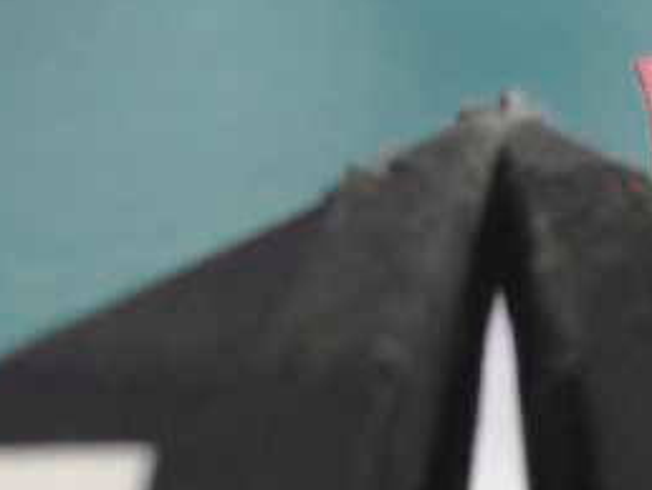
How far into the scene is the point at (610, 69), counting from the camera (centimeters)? The depth is 63.5 centimeters.
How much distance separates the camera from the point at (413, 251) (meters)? Maybe 0.087 meters.
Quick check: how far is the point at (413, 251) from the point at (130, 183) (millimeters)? My estimate is 505 millimeters.
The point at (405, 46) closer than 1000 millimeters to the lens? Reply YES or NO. YES
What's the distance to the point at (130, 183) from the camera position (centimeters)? I'd estimate 58.7 centimeters.
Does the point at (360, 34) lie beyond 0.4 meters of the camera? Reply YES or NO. YES
